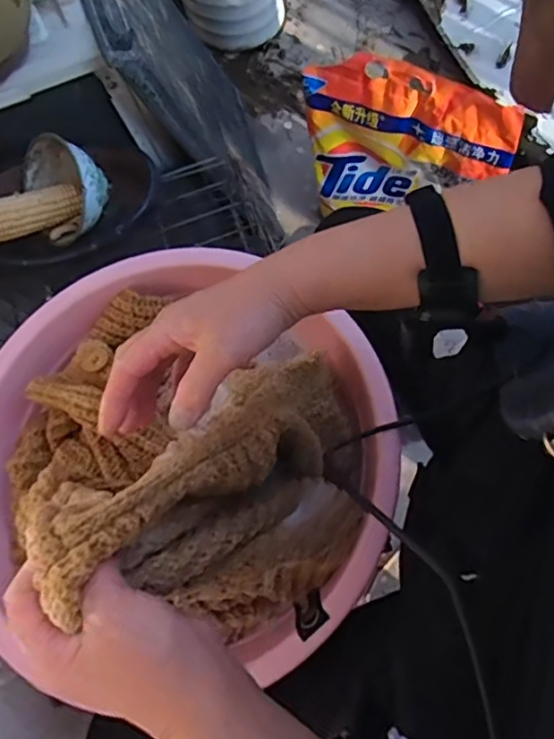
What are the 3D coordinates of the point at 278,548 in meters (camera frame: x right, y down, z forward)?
(0.005, 0.120, 0.440)

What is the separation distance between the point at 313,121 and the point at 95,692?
799 millimetres

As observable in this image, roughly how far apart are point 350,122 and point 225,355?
631mm

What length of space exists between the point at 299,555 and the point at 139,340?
19.4 cm

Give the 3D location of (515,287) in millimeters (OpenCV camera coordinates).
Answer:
(148, -51, 350)

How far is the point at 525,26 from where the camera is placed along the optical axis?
0.773 m

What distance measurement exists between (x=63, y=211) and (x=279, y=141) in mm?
643

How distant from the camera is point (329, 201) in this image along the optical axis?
104.6 centimetres

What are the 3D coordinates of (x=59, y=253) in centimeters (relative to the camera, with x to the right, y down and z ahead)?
(-23.2, -13.1, 67.6)

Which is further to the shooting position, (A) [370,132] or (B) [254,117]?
(B) [254,117]

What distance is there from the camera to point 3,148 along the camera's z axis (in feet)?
2.344

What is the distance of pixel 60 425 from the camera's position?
0.554 m

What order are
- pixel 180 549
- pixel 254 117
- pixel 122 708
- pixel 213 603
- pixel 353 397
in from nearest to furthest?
1. pixel 122 708
2. pixel 180 549
3. pixel 213 603
4. pixel 353 397
5. pixel 254 117

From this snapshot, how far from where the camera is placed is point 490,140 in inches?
29.80

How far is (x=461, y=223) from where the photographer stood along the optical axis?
0.337 meters

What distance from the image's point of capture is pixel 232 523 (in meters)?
0.418

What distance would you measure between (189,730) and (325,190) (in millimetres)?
861

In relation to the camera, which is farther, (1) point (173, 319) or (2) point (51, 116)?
(2) point (51, 116)

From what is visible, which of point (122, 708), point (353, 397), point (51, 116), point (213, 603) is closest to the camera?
point (122, 708)

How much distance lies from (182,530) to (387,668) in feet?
0.623

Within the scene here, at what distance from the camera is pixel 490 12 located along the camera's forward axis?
1152mm

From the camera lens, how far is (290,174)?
1198mm

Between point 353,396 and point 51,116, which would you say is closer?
point 353,396
